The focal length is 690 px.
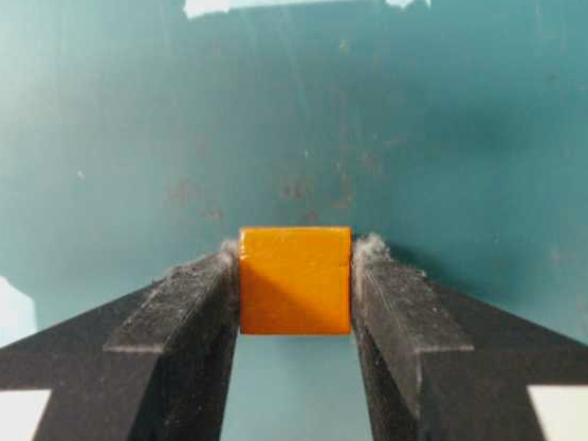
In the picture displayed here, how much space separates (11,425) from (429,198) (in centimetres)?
12.6

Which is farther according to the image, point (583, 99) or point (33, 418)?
point (583, 99)

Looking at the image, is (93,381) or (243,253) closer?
(93,381)

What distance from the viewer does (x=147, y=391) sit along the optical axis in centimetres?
8.2

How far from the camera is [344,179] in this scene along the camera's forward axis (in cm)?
18.1

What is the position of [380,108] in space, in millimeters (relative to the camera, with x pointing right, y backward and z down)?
(23, -180, -29)

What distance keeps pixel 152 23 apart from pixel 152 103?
2.1 cm

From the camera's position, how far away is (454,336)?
0.095 metres

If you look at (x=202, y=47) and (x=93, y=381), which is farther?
(x=202, y=47)

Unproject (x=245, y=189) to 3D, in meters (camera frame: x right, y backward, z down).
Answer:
(-0.013, -0.182, -0.008)

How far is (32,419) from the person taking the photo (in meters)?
0.078

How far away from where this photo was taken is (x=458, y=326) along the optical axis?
99 mm

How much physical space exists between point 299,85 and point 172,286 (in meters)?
0.079

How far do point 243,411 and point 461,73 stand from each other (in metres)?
0.106

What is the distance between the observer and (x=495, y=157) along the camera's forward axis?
0.586 ft

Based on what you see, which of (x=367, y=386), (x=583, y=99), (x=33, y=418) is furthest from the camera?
(x=583, y=99)

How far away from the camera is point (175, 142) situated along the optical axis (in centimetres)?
18.3

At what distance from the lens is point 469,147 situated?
0.179m

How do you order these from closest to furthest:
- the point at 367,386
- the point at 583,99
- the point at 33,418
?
1. the point at 33,418
2. the point at 367,386
3. the point at 583,99

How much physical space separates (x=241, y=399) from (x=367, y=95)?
0.087 meters

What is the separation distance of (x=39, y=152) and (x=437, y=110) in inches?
4.16

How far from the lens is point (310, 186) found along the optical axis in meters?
0.181

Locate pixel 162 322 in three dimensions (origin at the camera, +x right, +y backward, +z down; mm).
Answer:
(-19, -102, 15)
